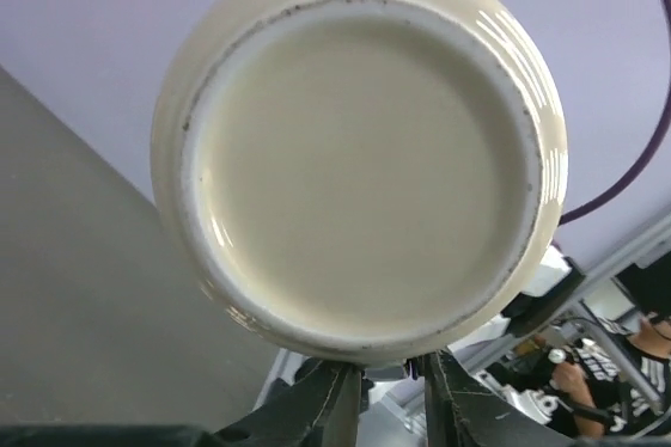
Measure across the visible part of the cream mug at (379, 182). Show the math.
Real span ≈ 8.6 cm
Endpoints: (153, 182), (565, 182)
Span in the image = 565 - 153 = 412 px
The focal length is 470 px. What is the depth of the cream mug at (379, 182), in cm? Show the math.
Depth = focal length × real span / span in the image = 470 × 8.6 / 412 = 9.8 cm
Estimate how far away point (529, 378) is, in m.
1.513
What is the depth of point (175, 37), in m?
0.668
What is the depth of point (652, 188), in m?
0.779
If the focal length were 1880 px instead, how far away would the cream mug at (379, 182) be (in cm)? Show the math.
Depth = focal length × real span / span in the image = 1880 × 8.6 / 412 = 39.2 cm
